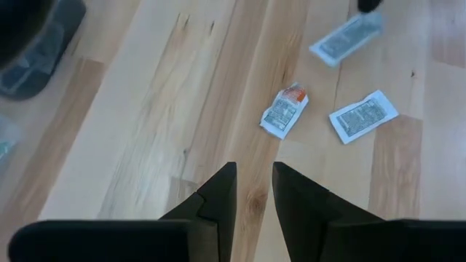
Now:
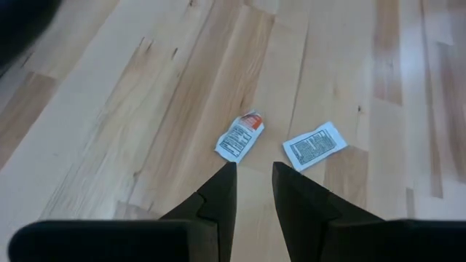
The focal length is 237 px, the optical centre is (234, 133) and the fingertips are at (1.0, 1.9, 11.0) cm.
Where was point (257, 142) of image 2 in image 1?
[302, 115]
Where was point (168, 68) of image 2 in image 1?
[207, 43]
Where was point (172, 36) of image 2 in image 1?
[208, 8]
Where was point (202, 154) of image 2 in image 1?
[247, 130]
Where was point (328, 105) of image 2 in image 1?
[377, 72]
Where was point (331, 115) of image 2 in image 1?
[381, 83]
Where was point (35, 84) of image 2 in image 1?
[86, 70]
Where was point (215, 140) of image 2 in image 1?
[259, 115]
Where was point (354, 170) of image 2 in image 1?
[406, 140]
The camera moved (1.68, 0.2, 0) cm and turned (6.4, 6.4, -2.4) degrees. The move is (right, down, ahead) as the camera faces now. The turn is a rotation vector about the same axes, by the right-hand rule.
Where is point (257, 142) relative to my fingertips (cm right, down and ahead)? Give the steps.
Same point in image 1: (302, 115)
Lens distortion: small, but the point shifts too little to triangulate reliably
Depth ≈ 22.8 cm
Right of the camera = (x − centre x) × depth ÷ focal length = (257 − 234) × 22.8 ÷ 237 = 2.2 cm
Down from the camera = (y − centre y) × depth ÷ focal length = (142 − 133) × 22.8 ÷ 237 = 0.9 cm
From the fingertips = (right, down, depth) − fingertips = (2.2, 0.9, 22.8) − (1.0, 1.9, 11.0) = (1.2, -1.0, 11.8) cm
Would closing now pinch that exact spot? no
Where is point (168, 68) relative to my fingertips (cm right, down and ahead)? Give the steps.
Same point in image 1: (207, 43)
Lens distortion: small
Corrected for the turn = (207, 43) rotated by (-6.4, -6.4, 2.4) degrees = (184, 69)
Shift in x = 184 − 168 = 16 px
Pixels from centre = 184 − 234 = -50 px
Depth = (focal length × move right − pixels from centre × move ahead) ÷ shift = (237 × 1.68 − (-50) × 0) ÷ 16 = (398.16 − 0) ÷ 16 = 398.16 ÷ 16 = 24.9 cm
Right of the camera = (x − centre x) × depth ÷ focal length = (168 − 234) × 24.9 ÷ 237 = -6.9 cm
Down from the camera = (y − centre y) × depth ÷ focal length = (68 − 133) × 24.9 ÷ 237 = -6.8 cm
From the fingertips = (right, down, depth) − fingertips = (-6.9, -6.8, 24.9) − (1.0, 1.9, 11.0) = (-7.9, -8.7, 13.9) cm
Would closing now pinch that exact spot? no
